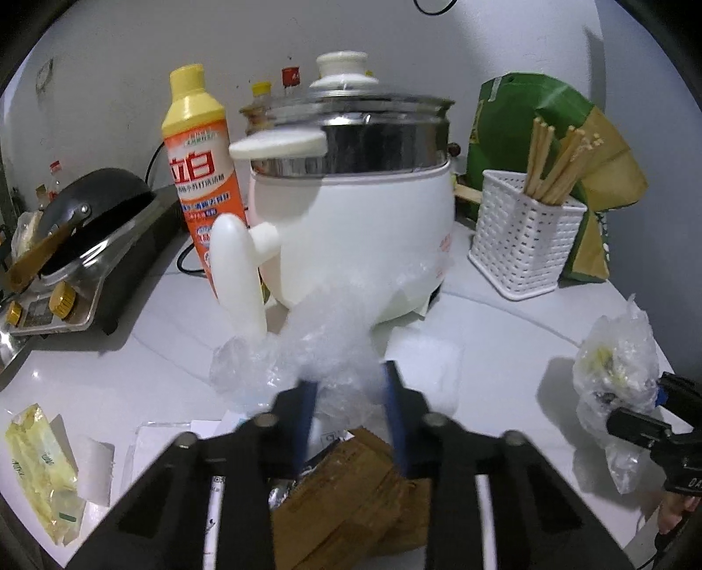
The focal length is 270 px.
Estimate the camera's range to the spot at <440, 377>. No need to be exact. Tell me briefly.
0.16 metres.
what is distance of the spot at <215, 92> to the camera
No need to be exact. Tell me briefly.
Roughly 0.37 metres from the viewpoint.
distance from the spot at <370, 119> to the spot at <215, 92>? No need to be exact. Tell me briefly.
Roughly 0.48 metres in a straight line.
